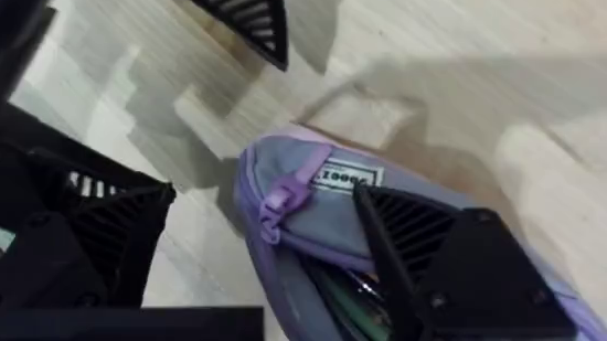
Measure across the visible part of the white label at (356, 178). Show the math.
Actual size ~ 3.6 cm
Edges: (318, 172), (381, 183)
Size in pixels = sqrt((381 - 318)**2 + (183 - 172)**2) = 64 px
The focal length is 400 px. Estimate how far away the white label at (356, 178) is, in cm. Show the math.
Depth = focal length * actual size / size in pixels = 400 * 3.6 / 64 = 22.5 cm
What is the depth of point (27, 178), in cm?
17.9
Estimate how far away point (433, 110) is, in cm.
24.5
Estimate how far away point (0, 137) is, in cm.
17.4
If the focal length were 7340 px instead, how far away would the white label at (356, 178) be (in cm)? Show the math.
Depth = focal length * actual size / size in pixels = 7340 * 3.6 / 64 = 412.9 cm
